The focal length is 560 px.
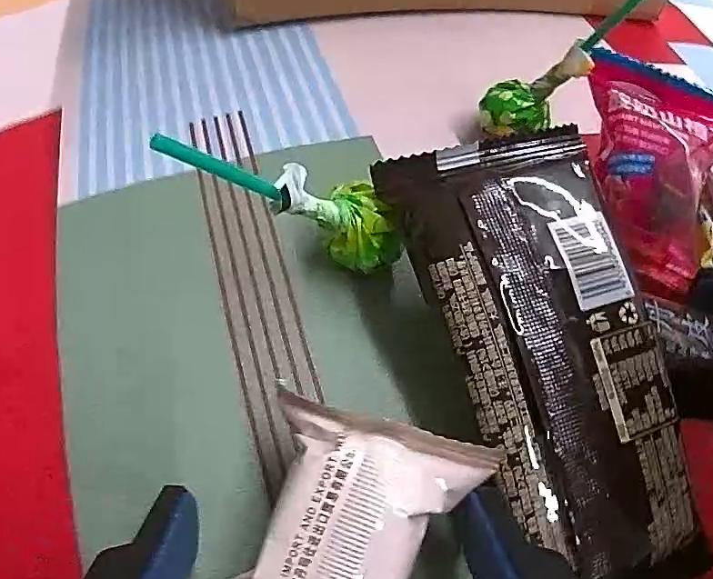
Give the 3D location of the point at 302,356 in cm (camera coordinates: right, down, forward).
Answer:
(-1.4, 1.8, 14.6)

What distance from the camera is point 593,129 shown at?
0.666 ft

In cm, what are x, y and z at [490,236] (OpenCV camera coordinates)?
(3.2, -1.3, 13.1)

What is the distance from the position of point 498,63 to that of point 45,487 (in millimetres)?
226

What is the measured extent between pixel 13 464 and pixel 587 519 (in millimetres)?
145

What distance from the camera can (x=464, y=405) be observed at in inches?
5.55

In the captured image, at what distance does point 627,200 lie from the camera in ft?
0.502

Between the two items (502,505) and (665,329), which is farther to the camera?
(665,329)

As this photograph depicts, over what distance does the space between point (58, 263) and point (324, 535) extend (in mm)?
118

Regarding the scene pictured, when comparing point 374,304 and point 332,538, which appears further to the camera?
point 374,304

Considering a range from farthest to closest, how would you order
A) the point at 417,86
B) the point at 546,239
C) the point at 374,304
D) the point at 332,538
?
the point at 417,86 > the point at 374,304 > the point at 546,239 > the point at 332,538

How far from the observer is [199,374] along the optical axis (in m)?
0.141

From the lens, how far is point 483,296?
126 mm

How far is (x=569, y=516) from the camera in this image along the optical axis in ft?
0.361

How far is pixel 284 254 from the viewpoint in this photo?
0.531ft

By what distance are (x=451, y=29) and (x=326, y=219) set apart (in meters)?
0.142

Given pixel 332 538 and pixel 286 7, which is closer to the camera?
pixel 332 538

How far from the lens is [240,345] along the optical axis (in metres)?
0.146

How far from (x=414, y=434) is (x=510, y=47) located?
0.189 m

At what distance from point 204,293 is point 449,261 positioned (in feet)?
0.227

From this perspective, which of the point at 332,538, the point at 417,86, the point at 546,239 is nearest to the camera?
the point at 332,538

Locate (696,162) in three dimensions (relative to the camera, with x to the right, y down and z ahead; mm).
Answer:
(108, -43, 152)

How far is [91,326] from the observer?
146mm
